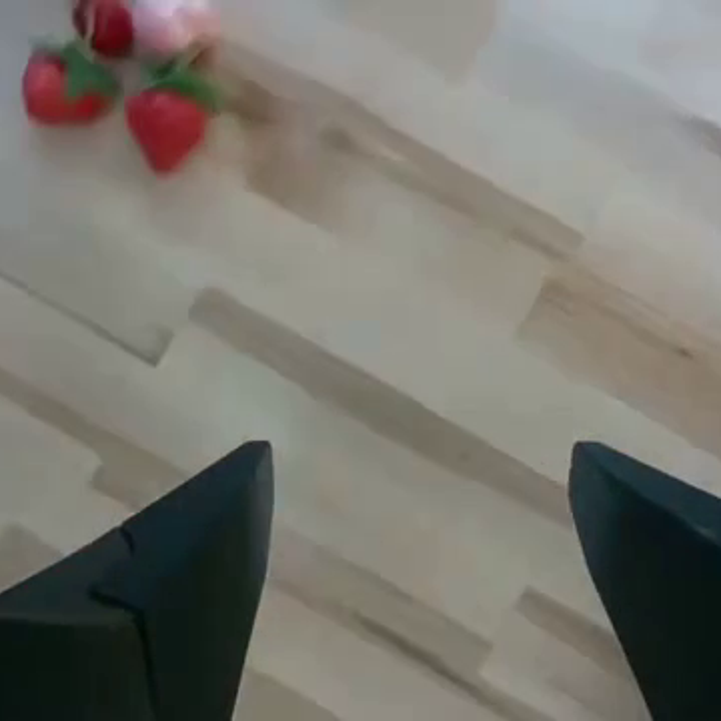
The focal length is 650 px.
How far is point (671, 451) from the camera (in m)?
0.28
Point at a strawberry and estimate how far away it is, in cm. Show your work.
Location: (67, 83)
Opposite edges: (23, 84), (117, 84)
Apparent span = 117 - 23 = 94 px
Actual span ≈ 3.7 cm
Depth = focal length * actual span / apparent span = 650 * 3.7 / 94 = 25.6 cm
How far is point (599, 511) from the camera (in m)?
0.10
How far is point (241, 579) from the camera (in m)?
0.09
